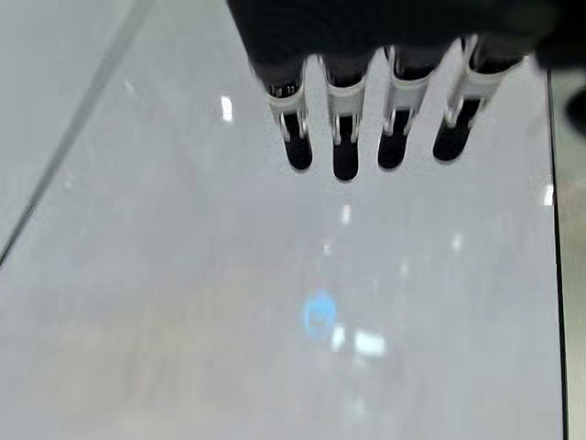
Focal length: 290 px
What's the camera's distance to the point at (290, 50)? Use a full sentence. Seen from the camera, the point at (290, 50) lies at a depth of 2.1 in.
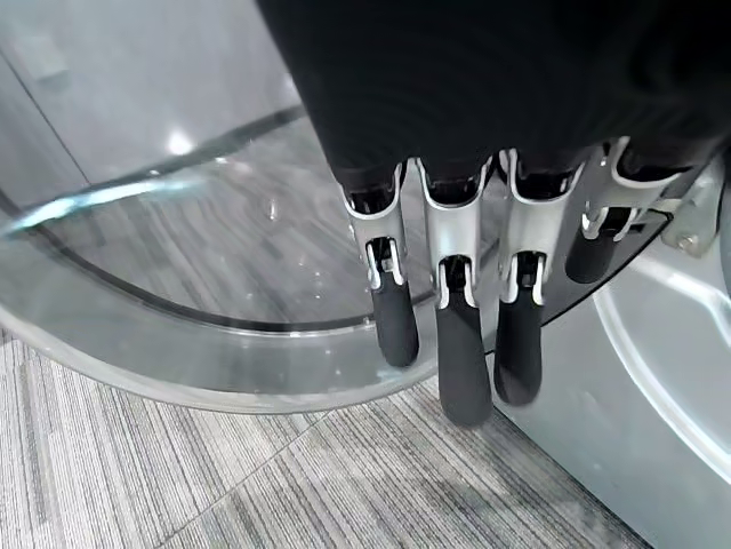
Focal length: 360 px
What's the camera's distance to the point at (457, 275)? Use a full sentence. Seen from the camera, the point at (457, 275) lies at a depth of 4.3 in.
